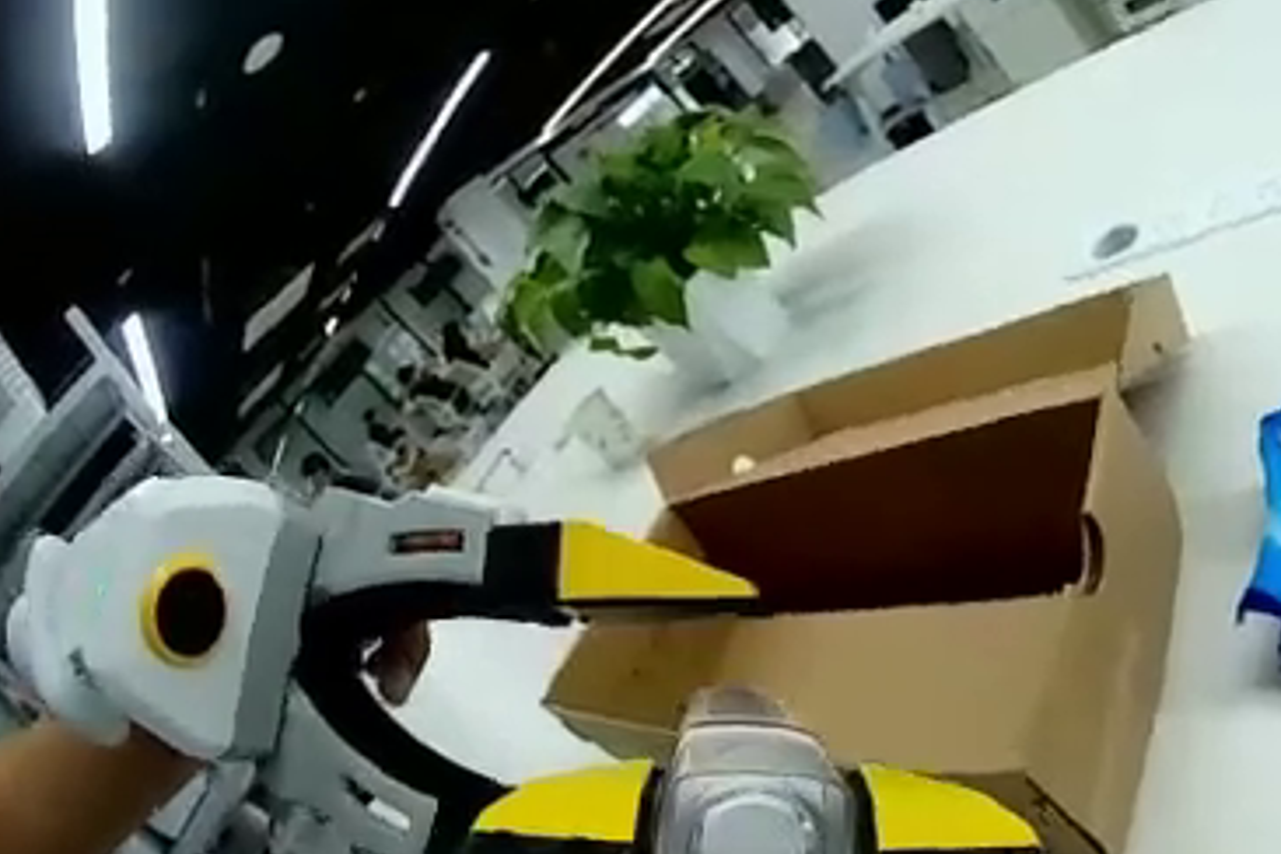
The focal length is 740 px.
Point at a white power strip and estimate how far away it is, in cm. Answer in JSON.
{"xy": [1244, 204], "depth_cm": 41.3}
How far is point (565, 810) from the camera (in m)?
0.086
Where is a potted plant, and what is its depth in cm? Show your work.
Location: (684, 208)
Opposite edges: (549, 206), (767, 255)
Size in pixels = sqrt((767 - 549)^2 + (255 - 206)^2) = 223 px
Real size: about 23.1 cm
Depth = focal length * real size / size in pixels = 740 * 23.1 / 223 = 76.7 cm
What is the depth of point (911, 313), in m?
0.658
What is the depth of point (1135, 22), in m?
2.429
